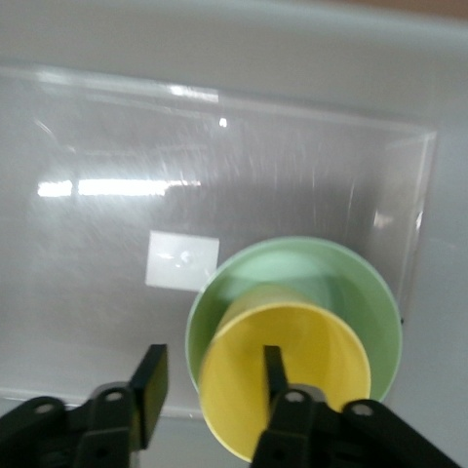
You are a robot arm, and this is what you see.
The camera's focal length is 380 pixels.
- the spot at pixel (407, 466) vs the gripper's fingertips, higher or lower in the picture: lower
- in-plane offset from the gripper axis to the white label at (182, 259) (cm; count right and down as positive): -2.5, -4.0
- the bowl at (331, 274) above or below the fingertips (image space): above
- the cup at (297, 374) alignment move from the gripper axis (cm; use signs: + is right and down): 4.8, 2.8
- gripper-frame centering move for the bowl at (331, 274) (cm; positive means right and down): 7.2, -3.1
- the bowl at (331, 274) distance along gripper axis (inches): 3.4
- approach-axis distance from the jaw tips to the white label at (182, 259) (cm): 8.8
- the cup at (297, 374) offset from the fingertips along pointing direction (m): 0.066
